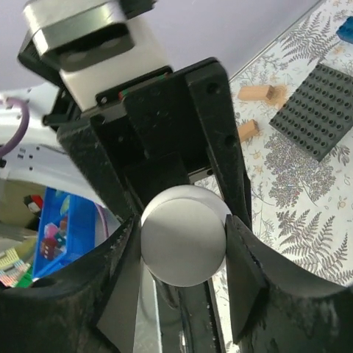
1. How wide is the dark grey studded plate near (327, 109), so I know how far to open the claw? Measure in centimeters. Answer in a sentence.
The dark grey studded plate near (327, 109) has a width of 12.8 cm.
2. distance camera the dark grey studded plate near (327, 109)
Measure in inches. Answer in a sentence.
From the viewpoint of this photo, the dark grey studded plate near (327, 109) is 19.1 in away.
